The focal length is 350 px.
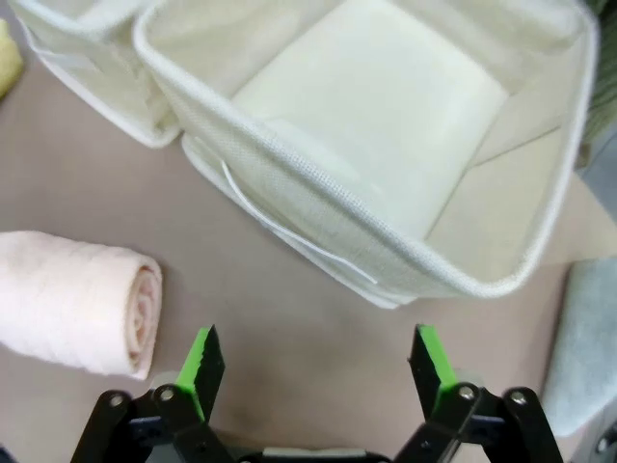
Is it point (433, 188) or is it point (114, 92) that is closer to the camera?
point (114, 92)

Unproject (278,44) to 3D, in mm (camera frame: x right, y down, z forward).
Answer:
(-27, -165, 266)

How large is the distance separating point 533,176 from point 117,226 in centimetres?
29.0

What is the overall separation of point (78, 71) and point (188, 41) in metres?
0.107

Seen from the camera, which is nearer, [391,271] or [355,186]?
[391,271]

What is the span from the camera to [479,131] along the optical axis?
0.297 meters

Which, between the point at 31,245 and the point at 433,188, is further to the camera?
the point at 433,188

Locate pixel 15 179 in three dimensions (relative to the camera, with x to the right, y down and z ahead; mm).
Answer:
(-268, -55, 236)

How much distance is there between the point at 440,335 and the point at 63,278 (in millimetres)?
273

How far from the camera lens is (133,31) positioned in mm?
129

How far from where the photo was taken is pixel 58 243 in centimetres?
19.0

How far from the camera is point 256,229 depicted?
0.849 feet

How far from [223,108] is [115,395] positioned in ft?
0.358

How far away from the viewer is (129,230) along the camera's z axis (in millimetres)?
246

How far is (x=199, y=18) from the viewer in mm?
163

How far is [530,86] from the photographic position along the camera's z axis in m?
0.266

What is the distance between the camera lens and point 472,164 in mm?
281

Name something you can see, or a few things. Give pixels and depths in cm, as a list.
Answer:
- grey-teal cone (588, 338): 23.7 cm
